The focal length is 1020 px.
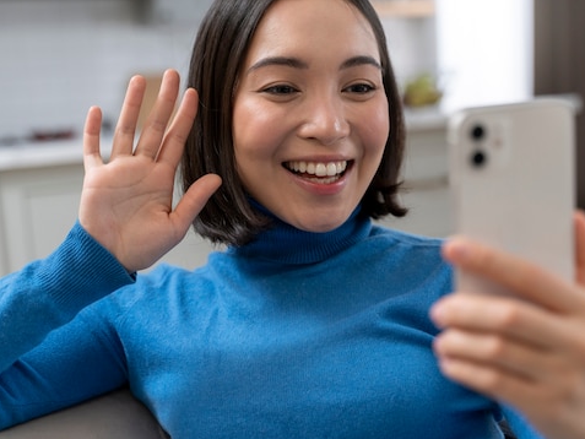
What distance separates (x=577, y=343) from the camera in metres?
0.62

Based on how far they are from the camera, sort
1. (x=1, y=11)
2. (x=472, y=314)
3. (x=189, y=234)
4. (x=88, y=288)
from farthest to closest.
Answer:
(x=1, y=11) > (x=189, y=234) > (x=88, y=288) > (x=472, y=314)

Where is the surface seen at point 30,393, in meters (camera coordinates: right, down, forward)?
(-0.30, 0.20, 1.17)

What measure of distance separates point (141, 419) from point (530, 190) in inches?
27.2

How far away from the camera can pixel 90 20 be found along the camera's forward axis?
4.37m

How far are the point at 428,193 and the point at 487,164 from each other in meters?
3.31

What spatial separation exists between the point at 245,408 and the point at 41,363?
25 cm

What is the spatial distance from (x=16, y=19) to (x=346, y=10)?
334 centimetres

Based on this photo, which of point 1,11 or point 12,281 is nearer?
point 12,281

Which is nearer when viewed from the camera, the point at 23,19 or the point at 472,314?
the point at 472,314

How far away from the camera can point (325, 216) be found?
1.14 m

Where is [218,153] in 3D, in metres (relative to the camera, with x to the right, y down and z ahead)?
(-0.09, -0.08, 1.24)

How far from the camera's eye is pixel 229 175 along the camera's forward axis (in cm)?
122

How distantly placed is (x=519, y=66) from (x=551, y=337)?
4367mm

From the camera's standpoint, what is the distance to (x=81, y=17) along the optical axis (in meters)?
4.35

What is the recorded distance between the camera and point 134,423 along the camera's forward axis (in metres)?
1.23

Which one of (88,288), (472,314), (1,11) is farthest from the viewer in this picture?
(1,11)

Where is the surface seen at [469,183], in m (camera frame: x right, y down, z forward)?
(0.12, -0.02, 0.69)

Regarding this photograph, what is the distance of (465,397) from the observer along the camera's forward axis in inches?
42.9

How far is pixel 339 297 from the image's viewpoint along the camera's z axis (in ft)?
3.78

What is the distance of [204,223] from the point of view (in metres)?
1.31

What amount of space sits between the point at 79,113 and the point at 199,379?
3416mm

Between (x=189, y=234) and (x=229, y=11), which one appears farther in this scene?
(x=189, y=234)
